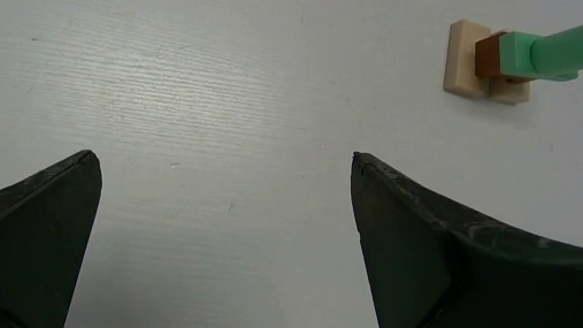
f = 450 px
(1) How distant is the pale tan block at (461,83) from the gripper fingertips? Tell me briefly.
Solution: About 28.8 cm.
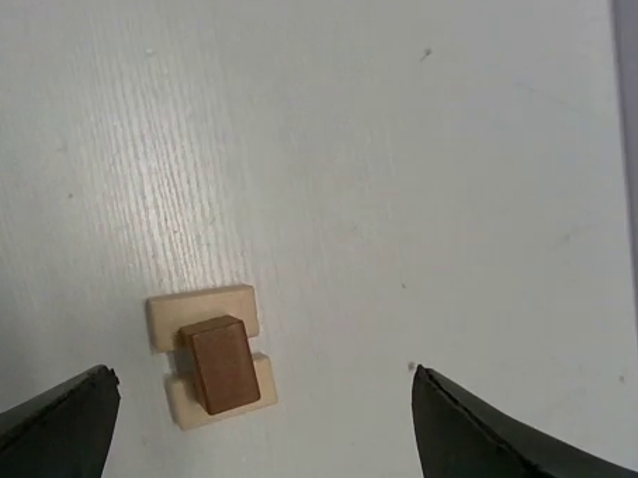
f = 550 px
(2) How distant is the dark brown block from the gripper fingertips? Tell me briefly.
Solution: About 13.9 cm.
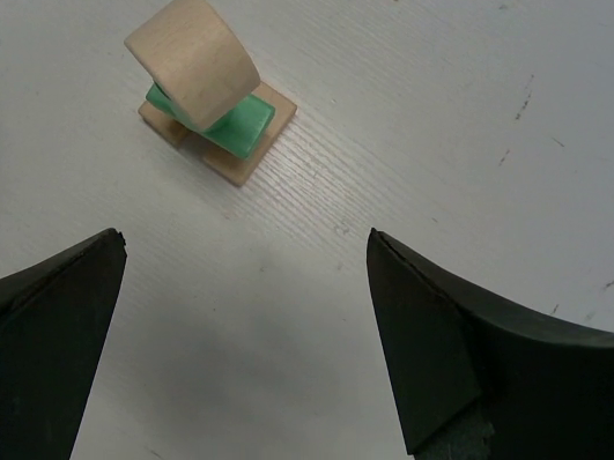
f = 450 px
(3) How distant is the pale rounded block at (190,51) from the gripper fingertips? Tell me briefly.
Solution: About 6.4 cm.
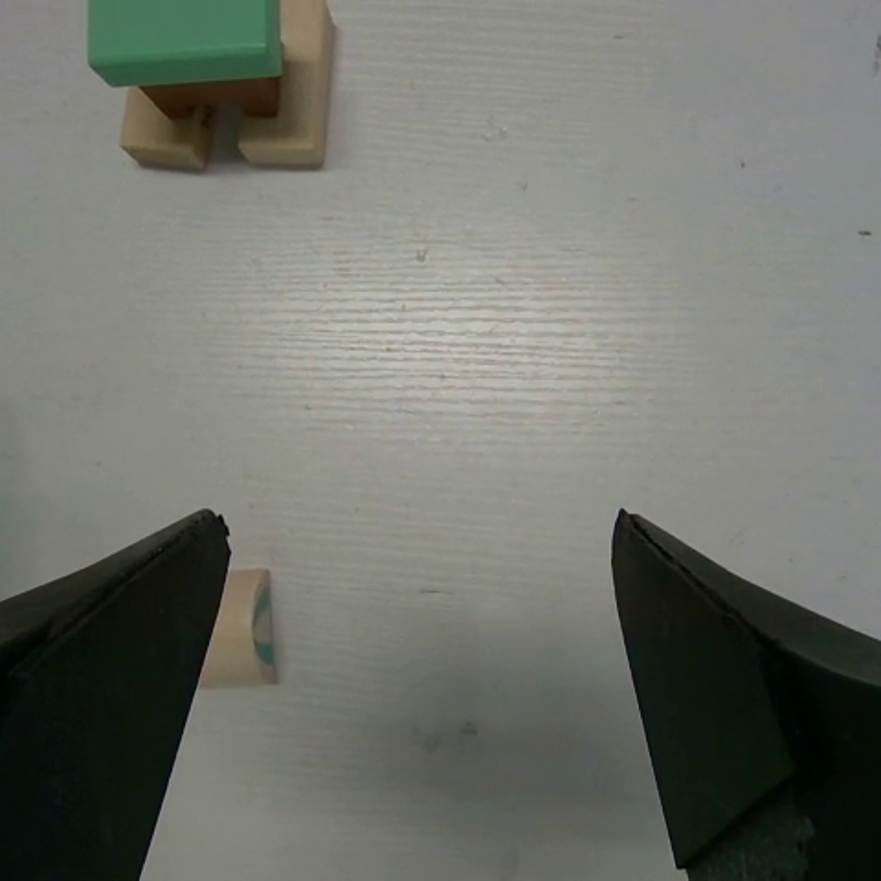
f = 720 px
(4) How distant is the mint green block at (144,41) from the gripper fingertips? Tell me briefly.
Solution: About 18.9 cm.
